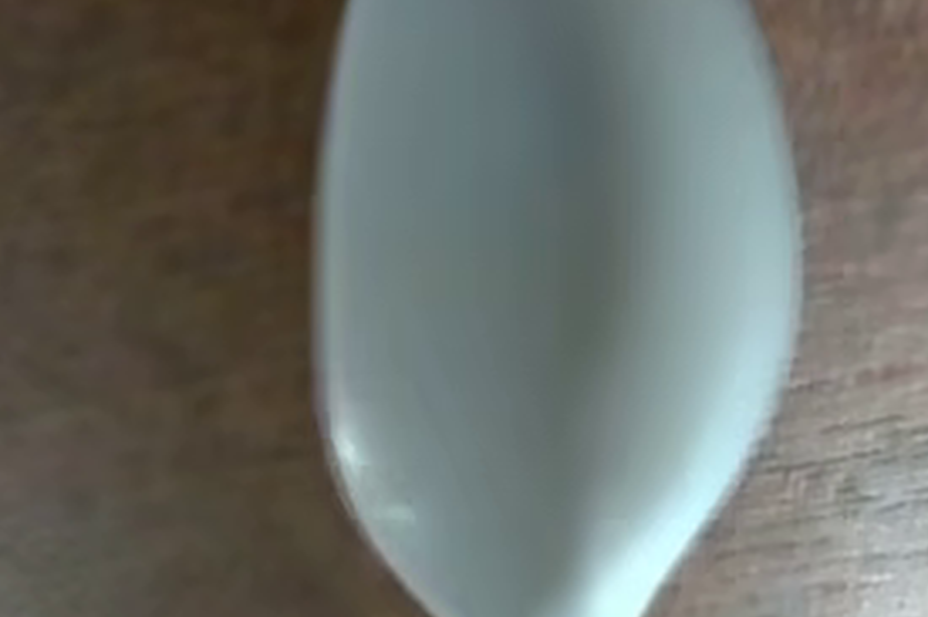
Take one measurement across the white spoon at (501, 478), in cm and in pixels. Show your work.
Real size ≈ 2.9 cm
Endpoints: (339, 478), (733, 478)
Size in pixels = 733 - 339 = 394 px
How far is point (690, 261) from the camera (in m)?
0.07
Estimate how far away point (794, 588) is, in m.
0.09
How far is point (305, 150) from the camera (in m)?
0.07
